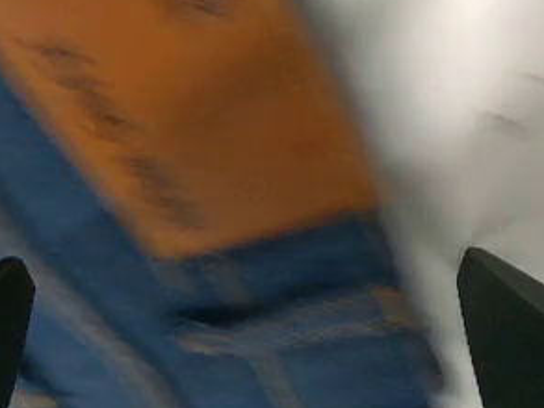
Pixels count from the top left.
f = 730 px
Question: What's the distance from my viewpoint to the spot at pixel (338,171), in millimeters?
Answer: About 140 mm.

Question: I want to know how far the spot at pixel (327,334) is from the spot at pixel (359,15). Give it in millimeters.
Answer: About 72 mm.

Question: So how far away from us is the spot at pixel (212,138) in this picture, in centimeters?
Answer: About 14.1 cm.

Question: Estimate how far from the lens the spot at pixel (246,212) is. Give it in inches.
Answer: About 5.9 in.

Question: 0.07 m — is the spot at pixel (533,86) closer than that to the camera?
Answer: No.

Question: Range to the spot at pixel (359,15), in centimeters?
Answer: About 12.8 cm.

